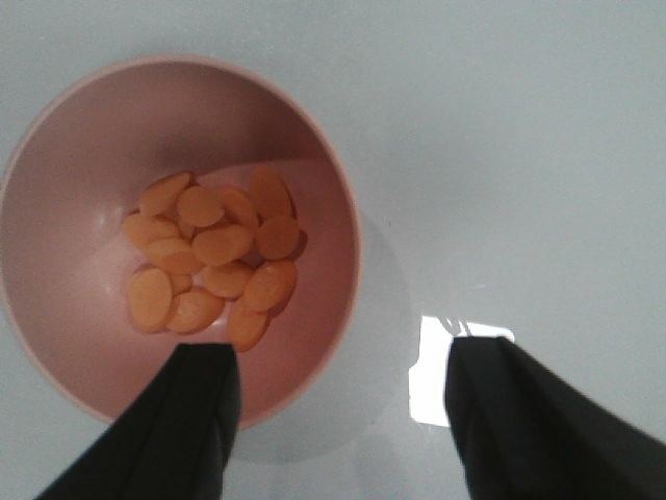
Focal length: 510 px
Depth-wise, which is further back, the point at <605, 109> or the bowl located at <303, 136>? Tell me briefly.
The point at <605, 109> lies farther out.
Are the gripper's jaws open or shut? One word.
Open
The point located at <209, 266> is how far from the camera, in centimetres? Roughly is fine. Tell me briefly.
I'd estimate 23 centimetres.
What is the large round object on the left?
It is a pink bowl.
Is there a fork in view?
No, there is no fork in view.
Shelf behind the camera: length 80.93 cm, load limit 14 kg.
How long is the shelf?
The shelf is 80.93 cm long.
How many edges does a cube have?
Twelve edges
